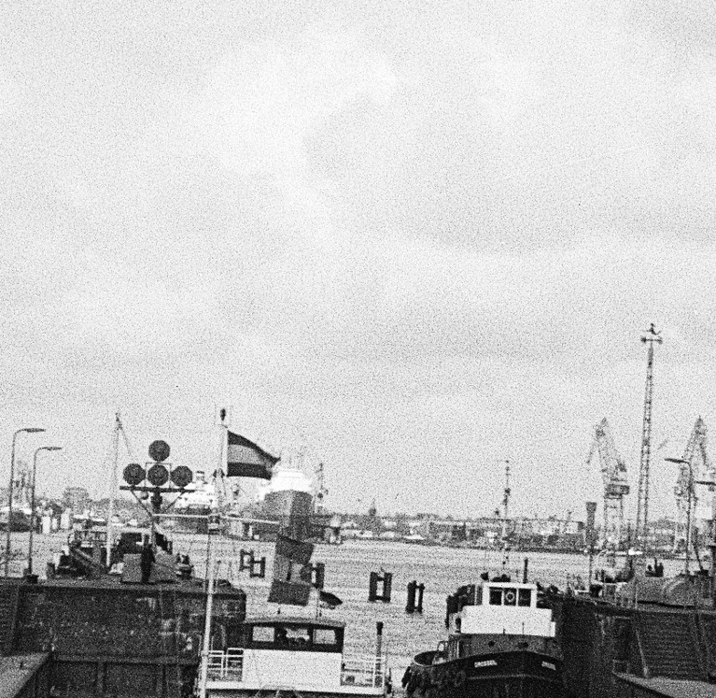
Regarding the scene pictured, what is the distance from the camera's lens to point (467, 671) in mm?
77299

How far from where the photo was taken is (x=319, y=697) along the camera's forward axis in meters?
55.3

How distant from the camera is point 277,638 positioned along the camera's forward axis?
57.3 m

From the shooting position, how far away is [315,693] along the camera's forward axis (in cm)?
5471

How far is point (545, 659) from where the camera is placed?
77.2 meters
